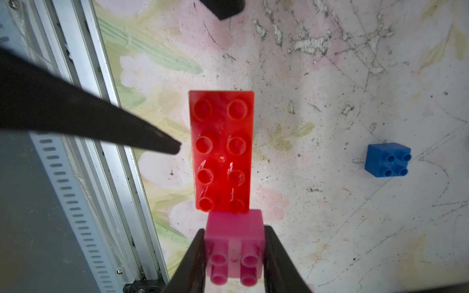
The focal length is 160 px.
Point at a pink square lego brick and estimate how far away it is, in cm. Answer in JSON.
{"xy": [235, 234], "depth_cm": 8.4}
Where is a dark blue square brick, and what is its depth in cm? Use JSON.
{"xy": [388, 157], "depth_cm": 17.6}
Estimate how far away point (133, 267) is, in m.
0.287
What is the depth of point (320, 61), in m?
0.175
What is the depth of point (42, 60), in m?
0.185
